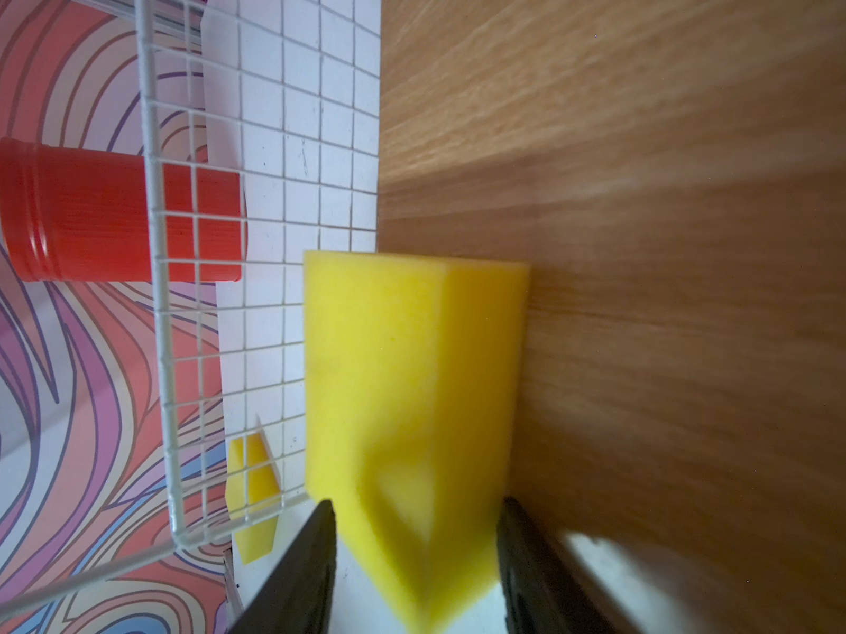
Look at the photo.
If the red cup were nudged away from the picture's centre line, which way would it travel, right or left? -> Left.
If someone pokes the right side of the yellow sponge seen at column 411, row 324 from the camera's perspective, does it slide closer or farther with respect to the red cup? -> Closer.
Subtracting the camera distance of the yellow sponge from that of the red cup, is the result negative or positive? -> Positive.
